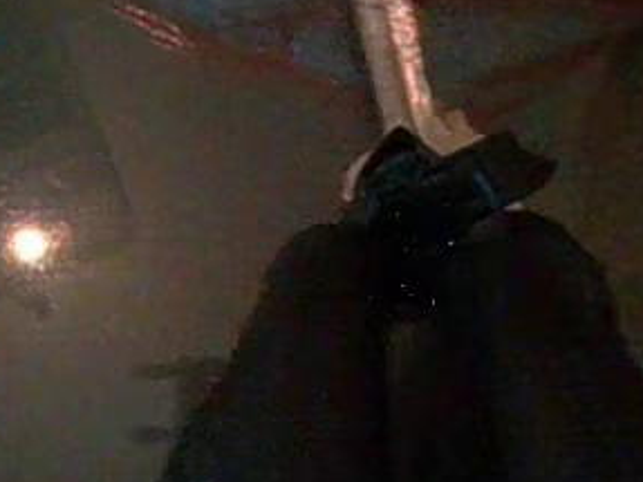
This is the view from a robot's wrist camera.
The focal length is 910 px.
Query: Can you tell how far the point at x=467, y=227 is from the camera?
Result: 9.1 centimetres
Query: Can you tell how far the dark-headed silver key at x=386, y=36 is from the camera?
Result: 12.9 centimetres
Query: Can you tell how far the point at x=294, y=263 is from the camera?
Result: 8.2 centimetres
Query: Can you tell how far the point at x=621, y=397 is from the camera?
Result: 6.7 centimetres
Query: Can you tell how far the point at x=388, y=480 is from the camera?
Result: 6.3 centimetres
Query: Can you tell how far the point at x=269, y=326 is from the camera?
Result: 7.4 centimetres
